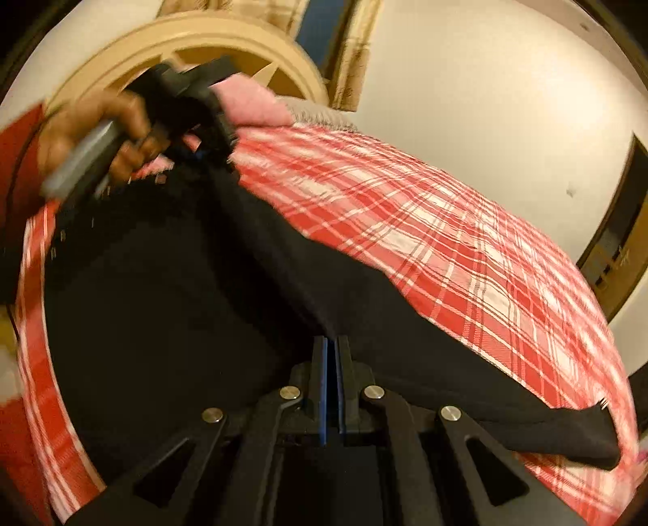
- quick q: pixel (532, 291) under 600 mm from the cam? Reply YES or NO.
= YES
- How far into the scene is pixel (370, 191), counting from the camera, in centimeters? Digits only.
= 47.0
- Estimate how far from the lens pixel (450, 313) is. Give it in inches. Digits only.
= 9.9
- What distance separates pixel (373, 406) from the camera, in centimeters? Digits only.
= 7.3
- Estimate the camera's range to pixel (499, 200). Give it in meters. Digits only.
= 1.603
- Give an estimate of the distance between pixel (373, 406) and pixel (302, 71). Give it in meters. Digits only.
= 1.683
